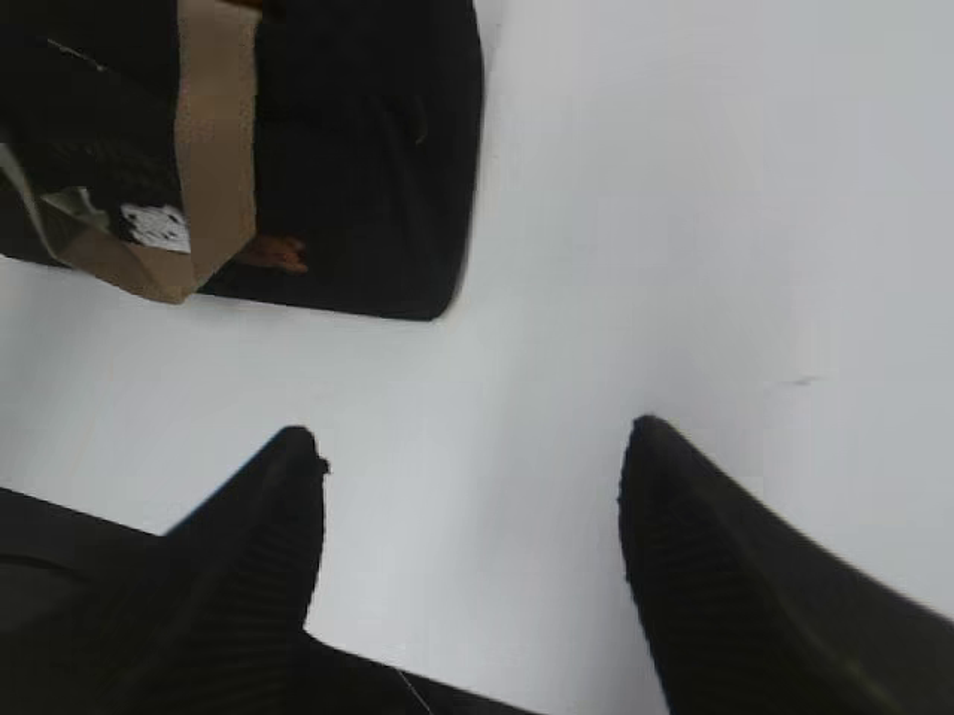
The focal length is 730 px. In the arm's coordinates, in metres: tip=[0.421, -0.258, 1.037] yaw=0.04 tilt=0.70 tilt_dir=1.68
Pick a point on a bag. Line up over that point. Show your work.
Bag: at (374, 166)
Spot straight below the gripper: (496, 520)
Gap right in the image ≈ -0.041 m
Gap up in the image ≈ 0.129 m
Image right, in the arm's axes = (cos(yaw), sin(yaw)) = (cos(0.04), sin(0.04)) = (0.999, 0.040)
Image up, in the arm's axes = (-sin(yaw), cos(yaw)) = (-0.040, 0.999)
Move = gap right × image right + gap up × image up = -0.041 × (0.999, 0.040) + 0.129 × (-0.040, 0.999) = (-0.046, 0.127) m
Goal = tip + move = (0.421, -0.258) + (-0.046, 0.127) = (0.375, -0.131) m
Length of the move = √((-0.046)² + 0.127²) = 0.135 m
Lined up before the move (within 0.02 m)? 0.135 ≥ 0.02, so no
